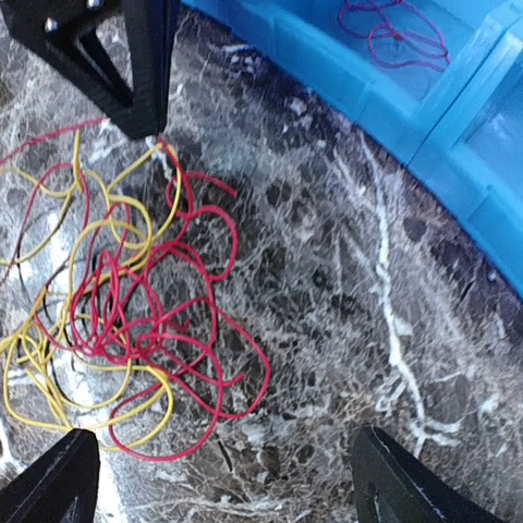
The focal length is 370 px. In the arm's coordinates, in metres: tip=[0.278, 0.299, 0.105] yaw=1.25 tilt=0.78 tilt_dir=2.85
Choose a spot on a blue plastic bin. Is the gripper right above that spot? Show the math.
Blue plastic bin: at (398, 104)
Spot straight below the gripper: (231, 423)
Offset right in the image ≈ 0.087 m
Offset up in the image ≈ 0.147 m
Image right, in the arm's axes = (cos(yaw), sin(yaw)) = (cos(1.25), sin(1.25)) = (0.315, 0.949)
Image up, in the arm's axes = (-sin(yaw), cos(yaw)) = (-0.949, 0.315)
Move = offset right × image right + offset up × image up = 0.087 × (0.315, 0.949) + 0.147 × (-0.949, 0.315) = (-0.112, 0.129) m
Target = tip + move = (0.278, 0.299) + (-0.112, 0.129) = (0.166, 0.428) m
Distance to move = √((-0.112)² + 0.129²) = 0.171 m
Lined up (within 0.02 m)? 0.171 ≥ 0.02, so no
